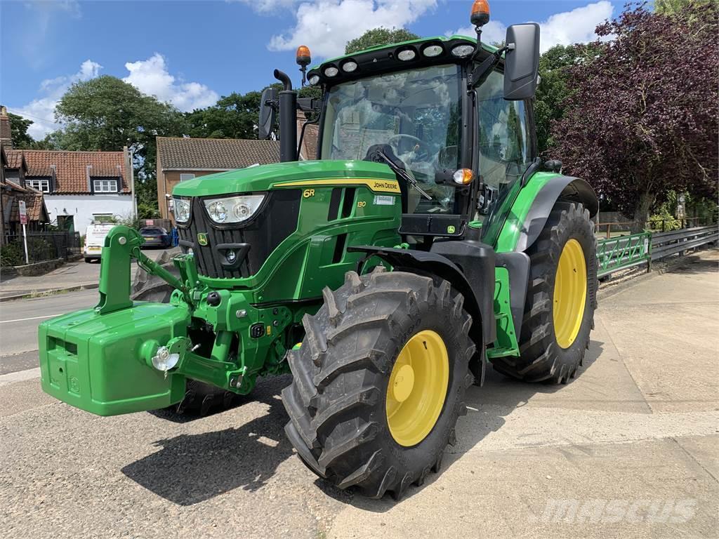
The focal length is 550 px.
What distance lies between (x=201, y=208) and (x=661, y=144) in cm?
1140

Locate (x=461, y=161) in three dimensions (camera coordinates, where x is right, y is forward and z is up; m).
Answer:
(0.69, 3.74, 0.73)

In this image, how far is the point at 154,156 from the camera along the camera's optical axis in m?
58.6

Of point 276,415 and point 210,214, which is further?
point 276,415

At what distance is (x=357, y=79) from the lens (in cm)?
421

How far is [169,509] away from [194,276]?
125cm

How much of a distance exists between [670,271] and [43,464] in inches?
513

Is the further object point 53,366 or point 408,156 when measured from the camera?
point 408,156

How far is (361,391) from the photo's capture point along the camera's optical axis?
8.41 feet

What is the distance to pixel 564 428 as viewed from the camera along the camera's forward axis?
3.81 meters

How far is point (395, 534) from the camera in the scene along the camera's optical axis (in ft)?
8.40

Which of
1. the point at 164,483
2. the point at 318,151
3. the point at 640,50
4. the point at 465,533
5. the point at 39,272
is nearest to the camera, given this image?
the point at 465,533

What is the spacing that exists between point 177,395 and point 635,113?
1154cm

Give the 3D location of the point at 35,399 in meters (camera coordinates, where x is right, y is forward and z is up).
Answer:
(-2.72, 4.61, -1.09)

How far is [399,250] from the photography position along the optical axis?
3.05 m

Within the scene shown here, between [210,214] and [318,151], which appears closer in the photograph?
[210,214]

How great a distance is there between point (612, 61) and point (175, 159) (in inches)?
1371

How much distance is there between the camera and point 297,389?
2.70 meters

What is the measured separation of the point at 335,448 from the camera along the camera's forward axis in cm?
256

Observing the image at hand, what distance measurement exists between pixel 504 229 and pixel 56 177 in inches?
1802

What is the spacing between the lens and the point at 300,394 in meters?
2.66

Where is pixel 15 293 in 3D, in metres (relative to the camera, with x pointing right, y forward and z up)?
(-8.83, 14.10, -0.62)

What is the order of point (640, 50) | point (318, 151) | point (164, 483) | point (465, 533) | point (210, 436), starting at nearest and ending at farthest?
point (465, 533)
point (164, 483)
point (210, 436)
point (318, 151)
point (640, 50)
